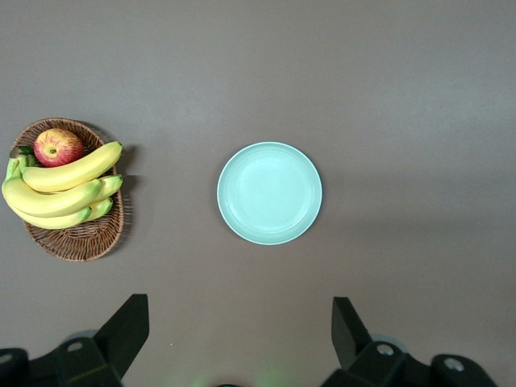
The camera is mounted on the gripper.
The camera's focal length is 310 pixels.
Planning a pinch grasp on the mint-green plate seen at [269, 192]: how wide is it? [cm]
around 20.0 centimetres
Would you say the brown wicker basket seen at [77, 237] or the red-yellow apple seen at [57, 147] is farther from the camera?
the brown wicker basket
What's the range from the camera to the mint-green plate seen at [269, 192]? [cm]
around 61.5 centimetres
